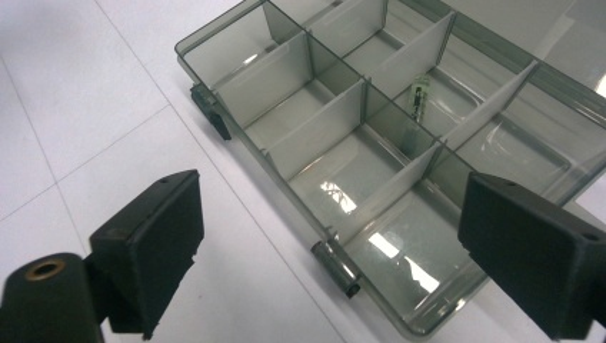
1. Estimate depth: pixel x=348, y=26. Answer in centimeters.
19.6 centimeters
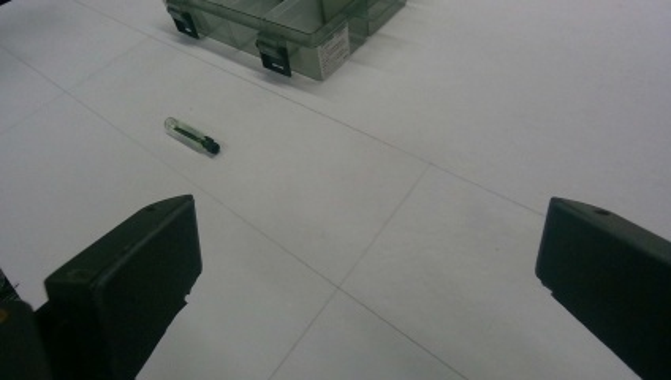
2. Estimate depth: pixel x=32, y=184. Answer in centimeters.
24.2 centimeters
